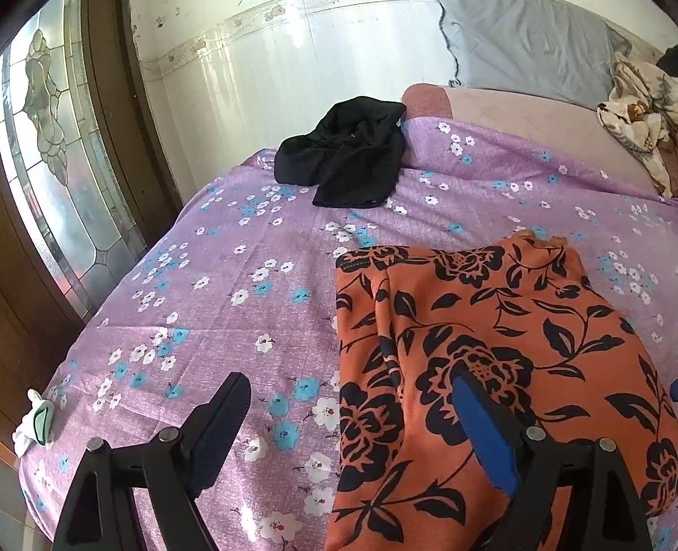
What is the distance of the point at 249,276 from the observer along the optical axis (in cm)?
33.6

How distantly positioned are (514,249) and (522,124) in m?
0.434

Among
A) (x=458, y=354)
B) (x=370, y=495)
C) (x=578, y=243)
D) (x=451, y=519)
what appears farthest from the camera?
(x=578, y=243)

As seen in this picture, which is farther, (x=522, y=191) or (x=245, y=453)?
(x=522, y=191)

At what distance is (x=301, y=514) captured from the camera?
12.1cm

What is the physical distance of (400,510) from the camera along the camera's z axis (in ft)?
0.277

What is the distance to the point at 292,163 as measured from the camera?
0.476m

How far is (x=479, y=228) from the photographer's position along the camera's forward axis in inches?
13.61

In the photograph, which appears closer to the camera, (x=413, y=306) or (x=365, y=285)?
(x=413, y=306)

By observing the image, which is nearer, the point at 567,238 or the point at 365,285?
the point at 365,285

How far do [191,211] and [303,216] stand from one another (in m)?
0.318

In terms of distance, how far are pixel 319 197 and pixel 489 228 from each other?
265mm

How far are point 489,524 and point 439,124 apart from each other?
59.4 centimetres

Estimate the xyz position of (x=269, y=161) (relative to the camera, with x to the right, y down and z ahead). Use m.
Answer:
(-0.177, -0.291, 0.668)

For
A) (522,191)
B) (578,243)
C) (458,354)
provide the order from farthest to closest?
(522,191), (578,243), (458,354)

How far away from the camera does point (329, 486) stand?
13.6cm

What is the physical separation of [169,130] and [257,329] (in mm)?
977

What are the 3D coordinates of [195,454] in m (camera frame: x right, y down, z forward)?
(-0.040, 0.048, 0.059)

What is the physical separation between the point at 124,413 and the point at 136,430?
0.030 metres

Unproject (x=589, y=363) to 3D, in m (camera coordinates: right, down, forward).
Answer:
(0.148, 0.048, 0.114)

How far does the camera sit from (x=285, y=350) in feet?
0.763

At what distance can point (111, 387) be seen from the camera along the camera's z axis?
21.3cm

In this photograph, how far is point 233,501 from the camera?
128 mm
